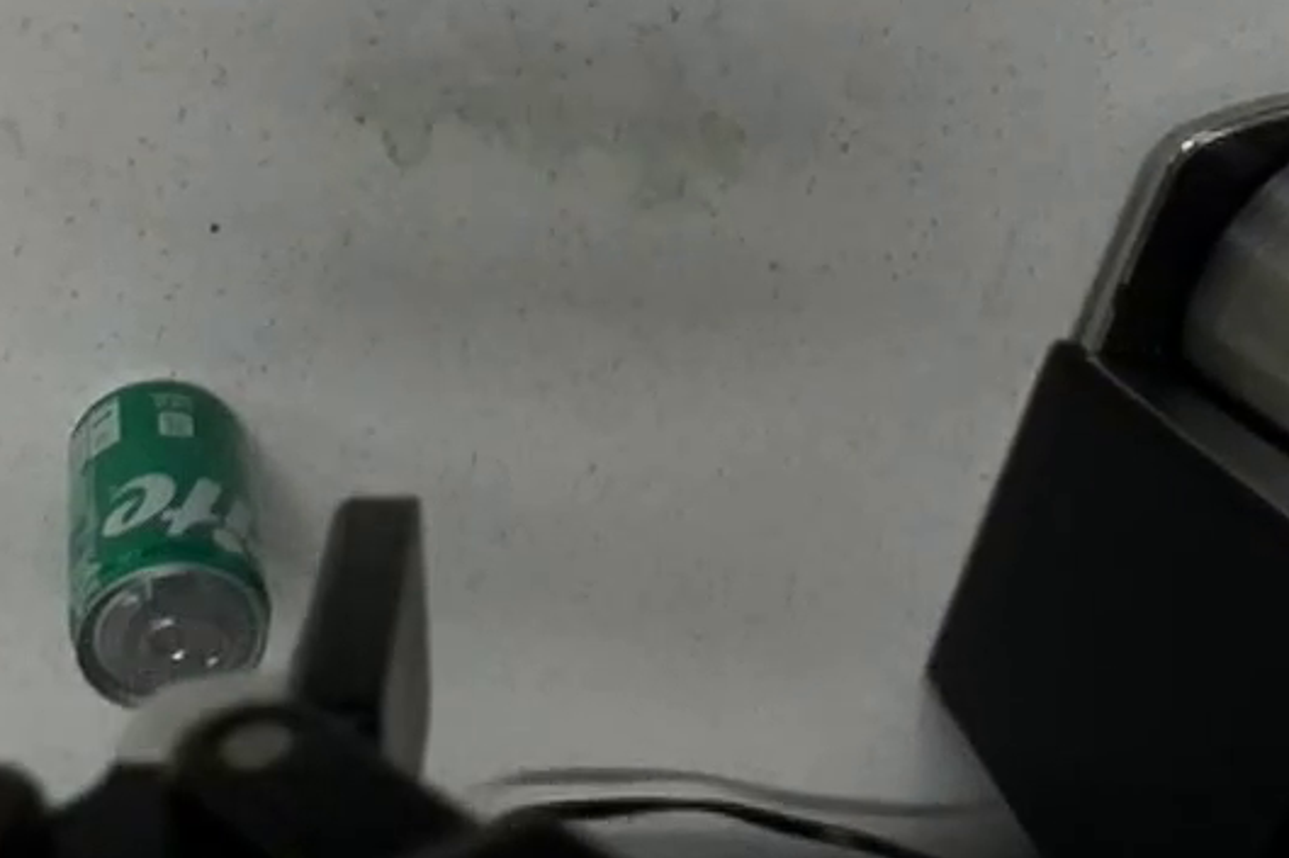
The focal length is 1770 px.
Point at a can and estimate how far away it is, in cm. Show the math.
Position in the image: (166, 591)
Endpoints: (69, 553), (254, 524)
Size in the image = sqrt((254 - 69)^2 + (553 - 524)^2) = 187 px
Physical size ≈ 5.3 cm
Depth = focal length * physical size / size in the image = 1770 * 5.3 / 187 = 50.2 cm
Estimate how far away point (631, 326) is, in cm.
61.2
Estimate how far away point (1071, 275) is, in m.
0.65
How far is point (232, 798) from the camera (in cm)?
10.8
